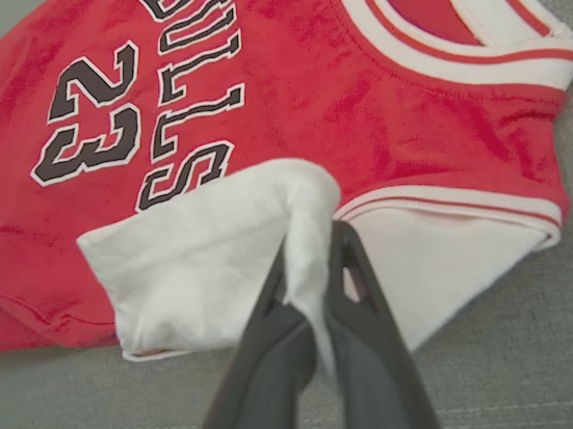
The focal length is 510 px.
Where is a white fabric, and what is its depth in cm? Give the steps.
Pixel: (180, 261)
Endpoints: (202, 350), (210, 182)
Size in pixels = √((210 - 202)² + (350 - 182)²) = 168 px
True size ≈ 5.3 cm
Depth = focal length × true size / size in pixels = 510 × 5.3 / 168 = 16.1 cm
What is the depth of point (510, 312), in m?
0.17
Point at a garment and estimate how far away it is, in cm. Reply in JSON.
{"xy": [309, 27], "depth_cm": 24.2}
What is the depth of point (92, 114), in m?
0.32
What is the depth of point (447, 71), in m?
0.19
